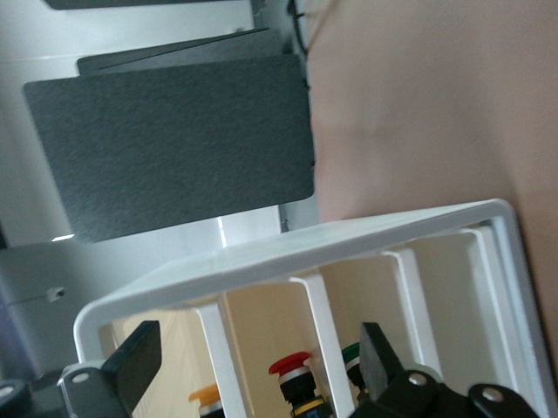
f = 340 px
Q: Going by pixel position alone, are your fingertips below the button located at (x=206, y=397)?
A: no
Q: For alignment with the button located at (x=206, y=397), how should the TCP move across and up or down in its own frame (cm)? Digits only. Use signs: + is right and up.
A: -4.8, -8.7
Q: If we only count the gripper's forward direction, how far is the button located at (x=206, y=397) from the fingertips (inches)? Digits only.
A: 3.3
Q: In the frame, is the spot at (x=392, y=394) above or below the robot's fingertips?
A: below
